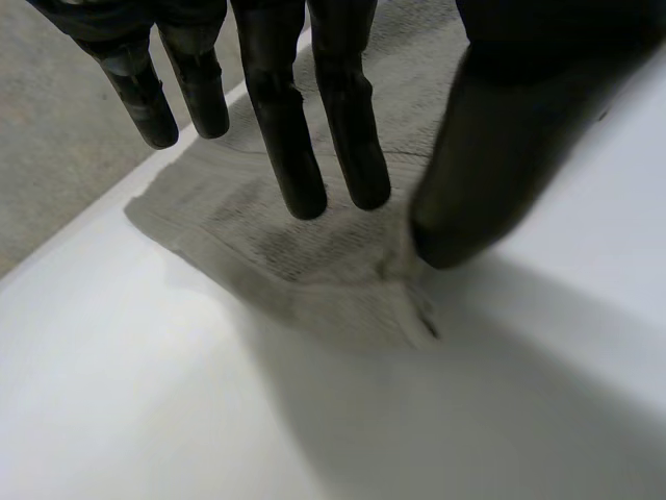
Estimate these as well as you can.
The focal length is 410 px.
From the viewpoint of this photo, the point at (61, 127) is 0.573m away.
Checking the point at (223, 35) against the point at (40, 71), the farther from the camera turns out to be the point at (223, 35).
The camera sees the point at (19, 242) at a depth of 0.591m.
